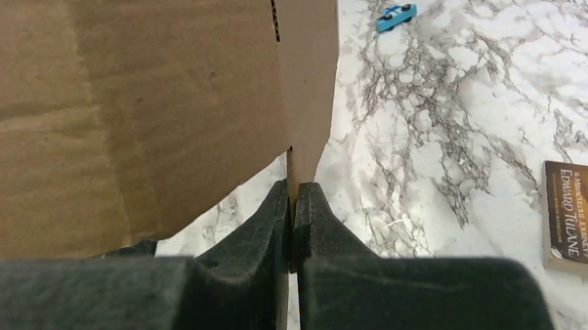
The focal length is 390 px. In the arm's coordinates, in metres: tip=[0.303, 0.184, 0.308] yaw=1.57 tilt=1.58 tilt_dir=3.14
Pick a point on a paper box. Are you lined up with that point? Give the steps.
Paper box: at (170, 40)
Where the gripper would land if lowered straight down: (296, 187)
Error right in the image ≈ -0.012 m
Error up in the image ≈ -0.012 m (as if seen from straight overhead; perspective puts the point's pixel above the landing spot)
Image right, in the arm's axes = (cos(yaw), sin(yaw)) = (cos(1.57), sin(1.57)) = (0.001, 1.000)
Image up, in the arm's axes = (-sin(yaw), cos(yaw)) = (-1.000, 0.001)
Move = error right × image right + error up × image up = -0.012 × (0.001, 1.000) + (-0.012) × (-1.000, 0.001) = (0.012, -0.012) m
Goal = tip + move = (0.303, 0.184) + (0.012, -0.012) = (0.315, 0.172) m
Distance to move = √(0.012² + (-0.012)²) = 0.017 m
Lined up (within 0.02 m)? 0.017 < 0.02, so yes
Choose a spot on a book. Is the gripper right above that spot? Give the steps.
Book: at (584, 196)
Where the gripper would land if lowered straight down: (296, 187)
Error right in the image ≈ 0.258 m
Error up in the image ≈ 0.130 m (as if seen from straight overhead; perspective puts the point's pixel below the landing spot)
Image right, in the arm's axes = (cos(yaw), sin(yaw)) = (cos(1.57), sin(1.57)) = (0.001, 1.000)
Image up, in the arm's axes = (-sin(yaw), cos(yaw)) = (-1.000, 0.001)
Move = error right × image right + error up × image up = 0.258 × (0.001, 1.000) + 0.130 × (-1.000, 0.001) = (-0.130, 0.258) m
Goal = tip + move = (0.303, 0.184) + (-0.130, 0.258) = (0.173, 0.442) m
Distance to move = √((-0.130)² + 0.258²) = 0.289 m
Lined up (within 0.02 m)? 0.289 ≥ 0.02, so no
